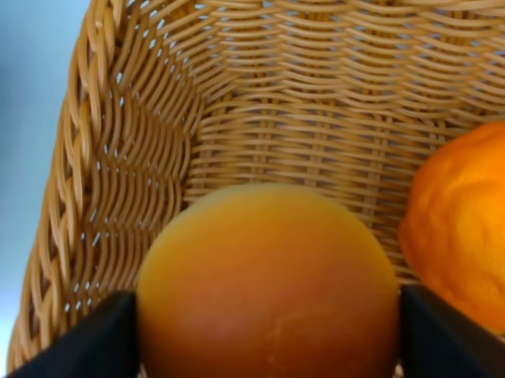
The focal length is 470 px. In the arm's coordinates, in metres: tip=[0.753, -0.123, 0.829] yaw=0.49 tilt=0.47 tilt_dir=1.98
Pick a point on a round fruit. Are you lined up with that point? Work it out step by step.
Round fruit: pixel (295, 283)
Going straight down, the gripper lands at: (270, 314)
Gap right in the picture ≈ 0.005 m
Gap up in the picture ≈ 0.009 m
Picture right, in the arm's axes = (cos(yaw), sin(yaw)) = (cos(0.49), sin(0.49)) = (0.882, 0.471)
Picture up, in the arm's axes = (-sin(yaw), cos(yaw)) = (-0.471, 0.882)
Move = gap right * picture right + gap up * picture up = 0.005 * (0.882, 0.471) + 0.009 * (-0.471, 0.882) = (0.000, 0.010) m
Goal = tip + move = (0.753, -0.123) + (0.000, 0.010) = (0.753, -0.113) m
Length of the move = sqrt(0.000^2 + 0.010^2) = 0.010 m
Lined up (within 0.02 m)? 0.010 < 0.02, so yes
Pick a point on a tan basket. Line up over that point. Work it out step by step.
Tan basket: pixel (330, 96)
Going straight down, the gripper lands at: (270, 314)
Gap right in the picture ≈ 0.043 m
Gap up in the picture ≈ 0.091 m
Picture right, in the arm's axes = (cos(yaw), sin(yaw)) = (cos(0.49), sin(0.49)) = (0.882, 0.471)
Picture up, in the arm's axes = (-sin(yaw), cos(yaw)) = (-0.471, 0.882)
Move = gap right * picture right + gap up * picture up = 0.043 * (0.882, 0.471) + 0.091 * (-0.471, 0.882) = (-0.005, 0.101) m
Goal = tip + move = (0.753, -0.123) + (-0.005, 0.101) = (0.748, -0.022) m
Length of the move = sqrt((-0.005)^2 + 0.101^2) = 0.101 m
Lined up before the move (within 0.02 m)? 0.101 >= 0.02, so no
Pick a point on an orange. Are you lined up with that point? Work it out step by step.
Orange: pixel (451, 234)
Going straight down, the gripper lands at: (270, 314)
Gap right in the picture ≈ 0.079 m
Gap up in the picture ≈ 0.019 m
Picture right, in the arm's axes = (cos(yaw), sin(yaw)) = (cos(0.49), sin(0.49)) = (0.882, 0.471)
Picture up, in the arm's axes = (-sin(yaw), cos(yaw)) = (-0.471, 0.882)
Move = gap right * picture right + gap up * picture up = 0.079 * (0.882, 0.471) + 0.019 * (-0.471, 0.882) = (0.061, 0.054) m
Goal = tip + move = (0.753, -0.123) + (0.061, 0.054) = (0.814, -0.069) m
Length of the move = sqrt(0.061^2 + 0.054^2) = 0.081 m
Lined up (within 0.02 m)? 0.081 >= 0.02, so no
